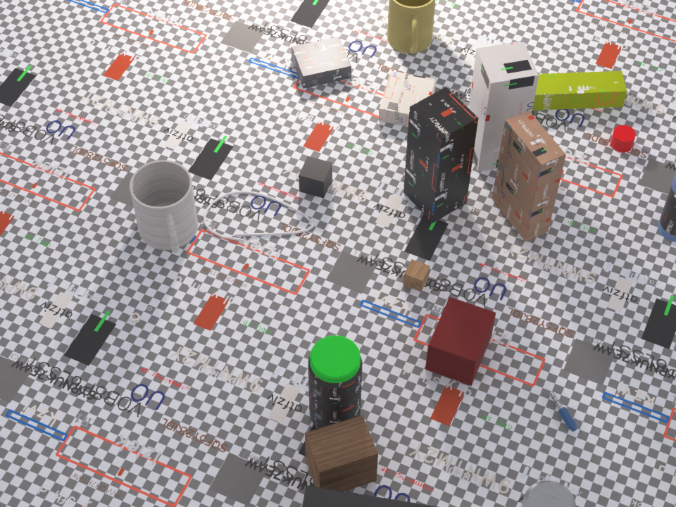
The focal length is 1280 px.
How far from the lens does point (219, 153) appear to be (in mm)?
2001

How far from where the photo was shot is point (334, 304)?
1837 millimetres

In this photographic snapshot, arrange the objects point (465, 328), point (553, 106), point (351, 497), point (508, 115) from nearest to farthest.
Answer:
1. point (351, 497)
2. point (465, 328)
3. point (508, 115)
4. point (553, 106)

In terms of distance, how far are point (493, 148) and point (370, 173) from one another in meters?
0.19

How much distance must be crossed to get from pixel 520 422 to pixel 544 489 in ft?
1.46

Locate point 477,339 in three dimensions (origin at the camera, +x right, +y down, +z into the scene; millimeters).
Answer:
(189, 116, 1727)

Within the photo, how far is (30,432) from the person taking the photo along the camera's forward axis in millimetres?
1715

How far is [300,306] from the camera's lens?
6.019 ft

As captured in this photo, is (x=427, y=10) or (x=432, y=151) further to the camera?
(x=427, y=10)

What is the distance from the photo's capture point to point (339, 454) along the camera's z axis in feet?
5.29

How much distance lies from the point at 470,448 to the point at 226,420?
0.33m

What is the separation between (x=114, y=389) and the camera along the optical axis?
69.09 inches

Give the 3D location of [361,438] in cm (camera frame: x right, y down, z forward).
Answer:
(3.0, 23.5, 162.4)

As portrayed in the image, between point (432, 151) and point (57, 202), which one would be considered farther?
point (57, 202)

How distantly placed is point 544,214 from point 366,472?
1.592ft

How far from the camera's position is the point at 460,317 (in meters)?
1.75

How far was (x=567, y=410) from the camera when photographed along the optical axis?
172.7 cm

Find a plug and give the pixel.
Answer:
[564,413]
